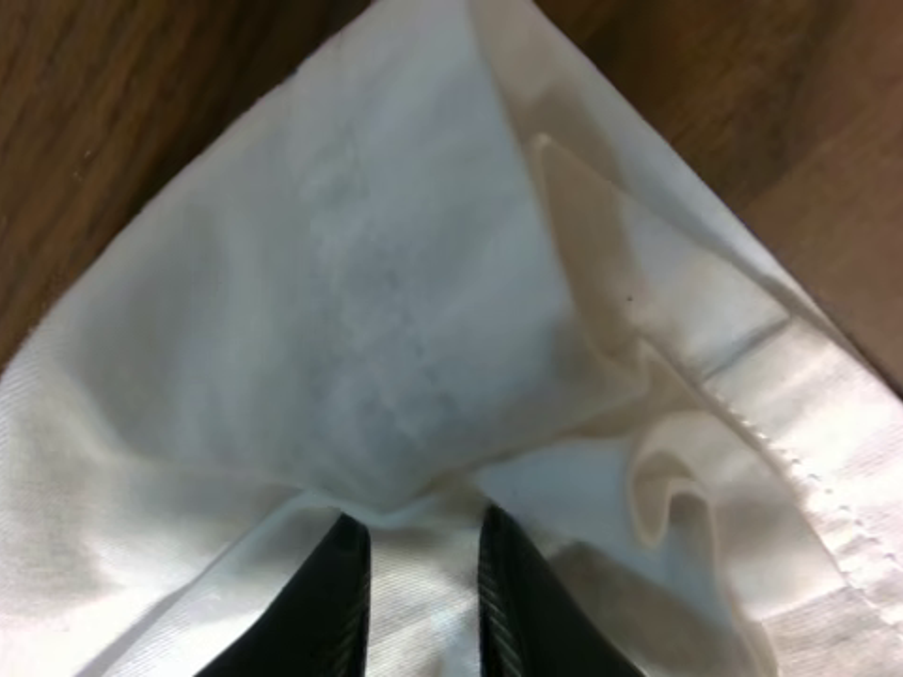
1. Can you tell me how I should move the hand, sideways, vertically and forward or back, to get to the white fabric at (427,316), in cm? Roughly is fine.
Right: 0 centimeters, up: 4 centimeters, forward: 0 centimeters
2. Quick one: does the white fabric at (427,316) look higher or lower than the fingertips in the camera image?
Higher
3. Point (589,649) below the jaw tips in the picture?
Yes
